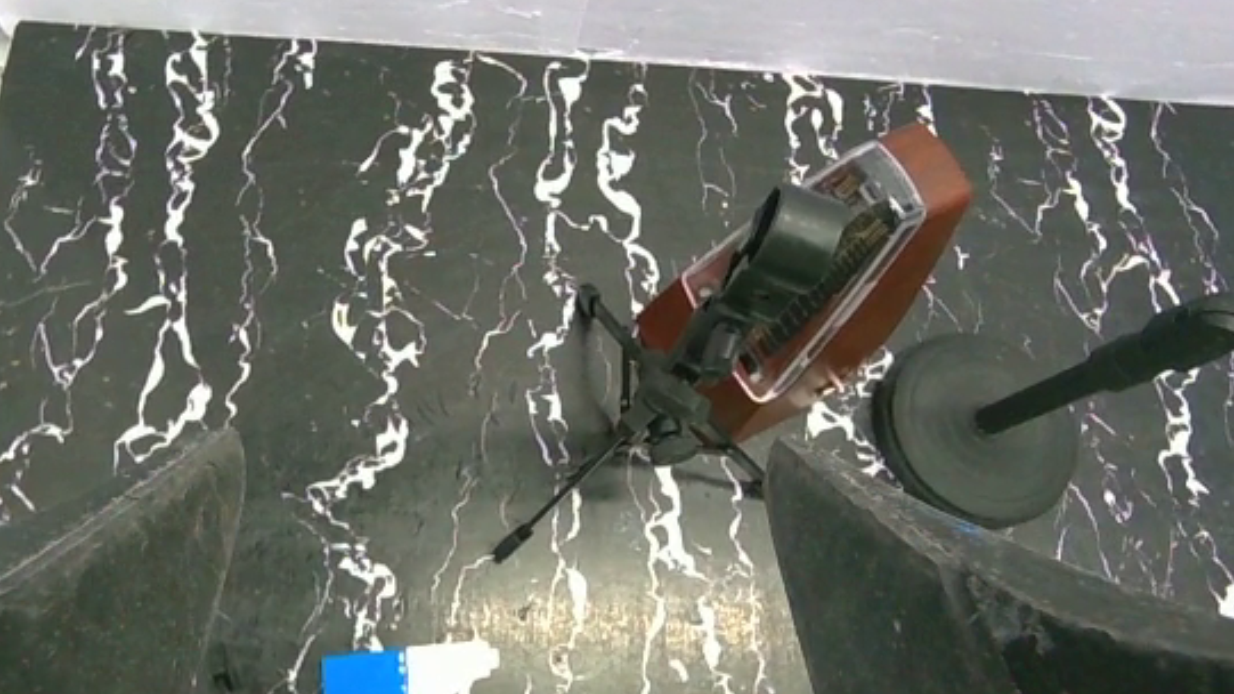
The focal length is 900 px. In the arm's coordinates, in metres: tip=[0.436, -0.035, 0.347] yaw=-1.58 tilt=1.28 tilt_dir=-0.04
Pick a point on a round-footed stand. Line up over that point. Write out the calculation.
Round-footed stand: pixel (1004, 478)
Spot straight below the gripper: (436, 636)
Offset right in the picture ≈ 0.310 m
Offset up in the picture ≈ 0.085 m
Picture right, in the arm's axes = (cos(yaw), sin(yaw)) = (cos(-1.58), sin(-1.58)) = (-0.009, -1.000)
Picture up, in the arm's axes = (-sin(yaw), cos(yaw)) = (1.000, -0.009)
Move = offset right * picture right + offset up * picture up = 0.310 * (-0.009, -1.000) + 0.085 * (1.000, -0.009) = (0.082, -0.311) m
Target = tip + move = (0.436, -0.035) + (0.082, -0.311) = (0.518, -0.346) m
Distance to move = sqrt(0.082^2 + (-0.311)^2) = 0.322 m
Lined up before the move (within 0.02 m)? 0.322 >= 0.02, so no
